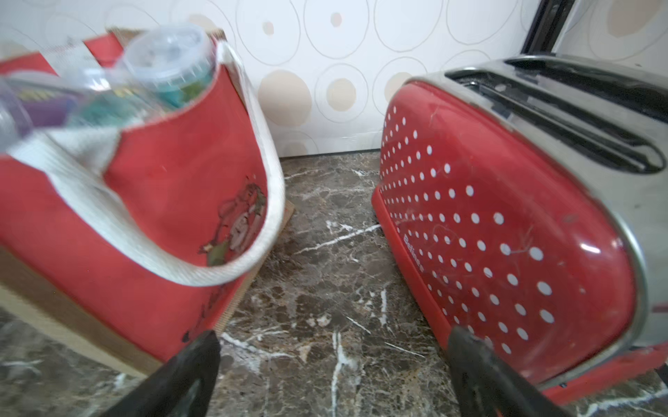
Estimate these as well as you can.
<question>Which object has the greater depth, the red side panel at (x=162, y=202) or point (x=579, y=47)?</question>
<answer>point (x=579, y=47)</answer>
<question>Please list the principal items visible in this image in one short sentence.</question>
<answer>A red bag with white handles, a red and silver toaster with white dots, and two dark gripper fingers are visible.</answer>
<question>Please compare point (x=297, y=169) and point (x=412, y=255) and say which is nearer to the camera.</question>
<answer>point (x=412, y=255)</answer>
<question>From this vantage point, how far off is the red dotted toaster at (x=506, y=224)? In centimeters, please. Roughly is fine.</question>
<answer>13</answer>
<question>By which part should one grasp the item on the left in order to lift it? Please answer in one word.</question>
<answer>Handle</answer>
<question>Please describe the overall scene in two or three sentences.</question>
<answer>A red bag with a white strap, filled with items that include clear containers, stands on the left of a dark, marbled surface. A red toaster with white polka dots and a silver top stands on the right. Behind them is a pale wall decorated with circles, and dark gripper fingertips appear at the bottom edge.</answer>
